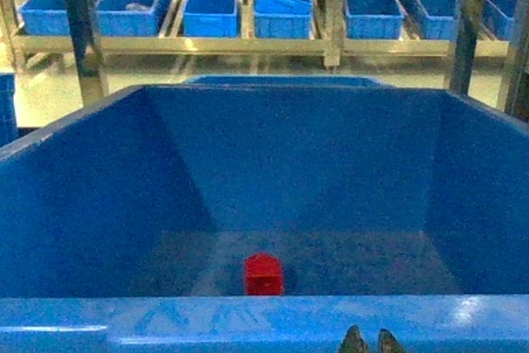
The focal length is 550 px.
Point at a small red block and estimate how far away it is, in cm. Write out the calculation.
Location: (264, 275)
Edges: (243, 273), (283, 273)
Size in the image = 283 - 243 = 40 px
Real size ~ 3.4 cm
Distance from the camera = focal length * real size / size in the image = 550 * 3.4 / 40 = 46.8 cm
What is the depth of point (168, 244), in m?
0.598
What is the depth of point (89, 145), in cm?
42.0
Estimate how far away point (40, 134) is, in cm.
36.0
